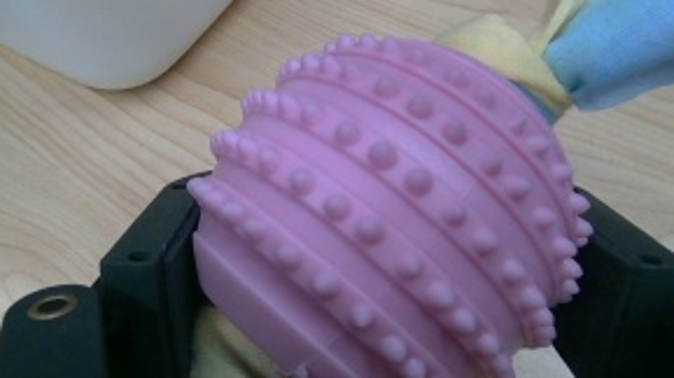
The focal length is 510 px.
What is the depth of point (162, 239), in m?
0.073
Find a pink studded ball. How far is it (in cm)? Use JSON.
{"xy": [392, 229], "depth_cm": 6.0}
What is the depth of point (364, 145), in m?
0.062
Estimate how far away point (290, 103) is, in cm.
6.7
